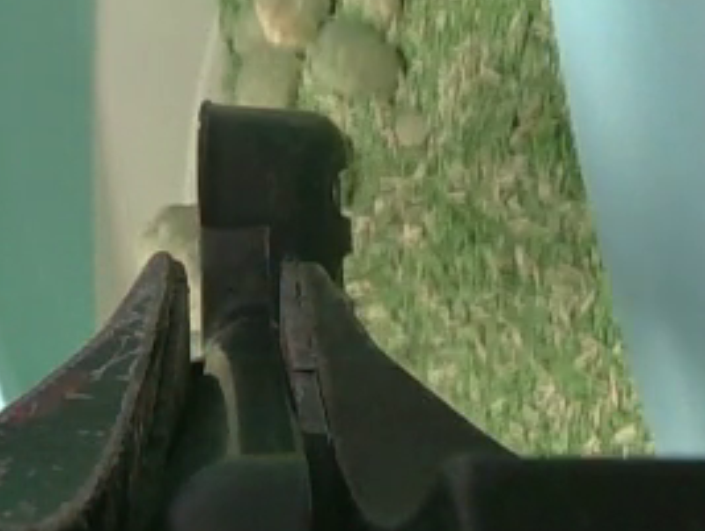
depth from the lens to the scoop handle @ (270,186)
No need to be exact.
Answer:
Roughly 18 cm.
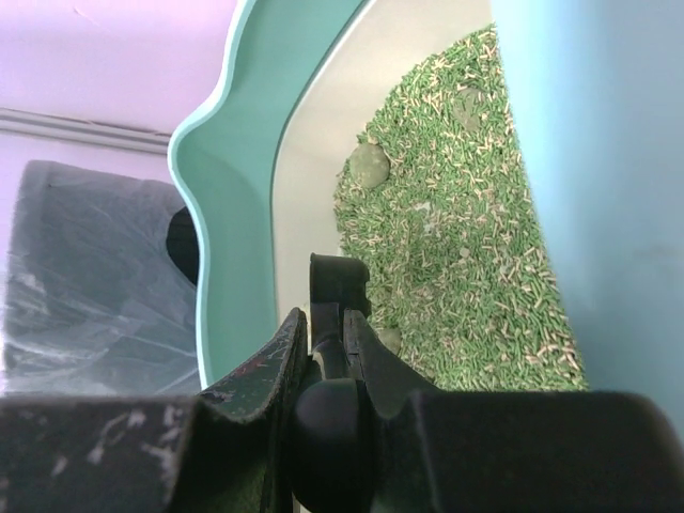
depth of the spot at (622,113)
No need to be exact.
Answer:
Roughly 6 cm.
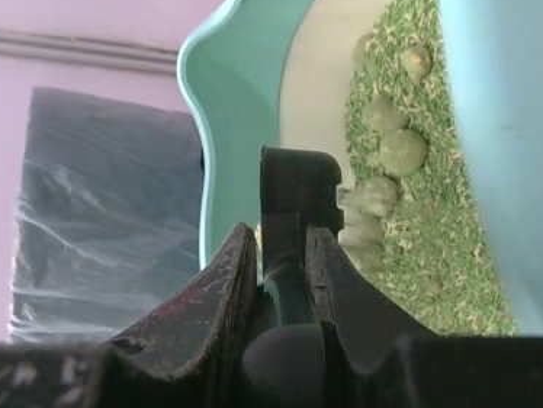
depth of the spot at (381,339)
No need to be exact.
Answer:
Roughly 8 cm.
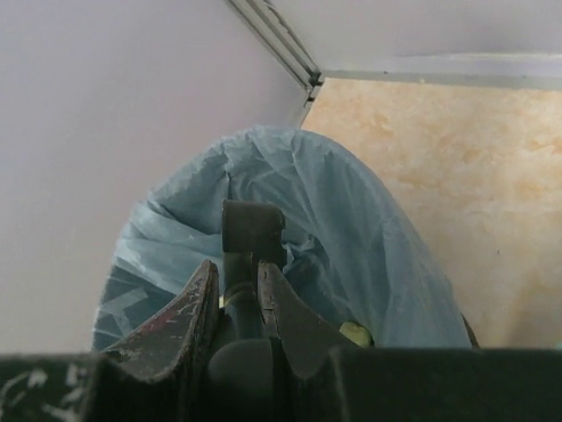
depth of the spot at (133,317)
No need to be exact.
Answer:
Roughly 33 cm.
